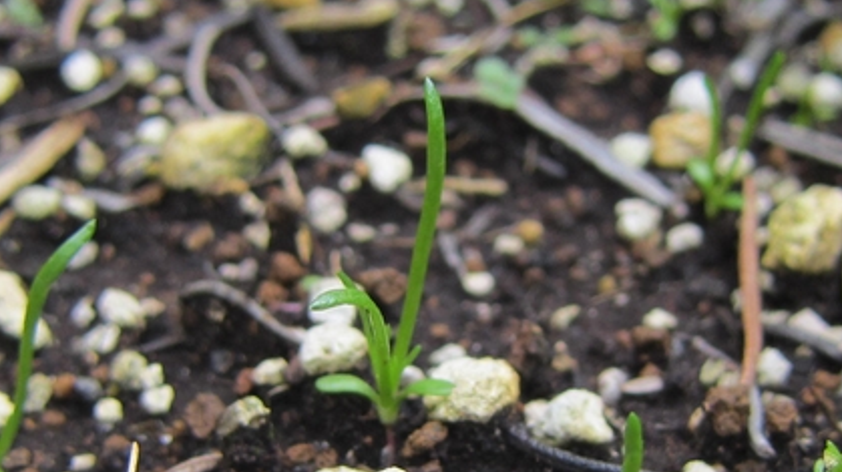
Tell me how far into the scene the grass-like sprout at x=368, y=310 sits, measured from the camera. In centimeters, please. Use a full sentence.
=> The range from the camera to the grass-like sprout at x=368, y=310 is 10 cm.
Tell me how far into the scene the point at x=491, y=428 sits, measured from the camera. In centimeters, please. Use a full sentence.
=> The range from the camera to the point at x=491, y=428 is 11 cm.
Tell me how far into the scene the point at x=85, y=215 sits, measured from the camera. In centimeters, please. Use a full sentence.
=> The range from the camera to the point at x=85, y=215 is 13 cm.
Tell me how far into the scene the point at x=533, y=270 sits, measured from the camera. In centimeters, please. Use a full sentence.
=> The range from the camera to the point at x=533, y=270 is 13 cm.
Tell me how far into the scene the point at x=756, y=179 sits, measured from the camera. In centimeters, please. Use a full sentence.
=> The range from the camera to the point at x=756, y=179 is 13 cm.
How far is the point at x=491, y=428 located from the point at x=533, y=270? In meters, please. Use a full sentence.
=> The 3D distance between the point at x=491, y=428 and the point at x=533, y=270 comes to 0.02 m.
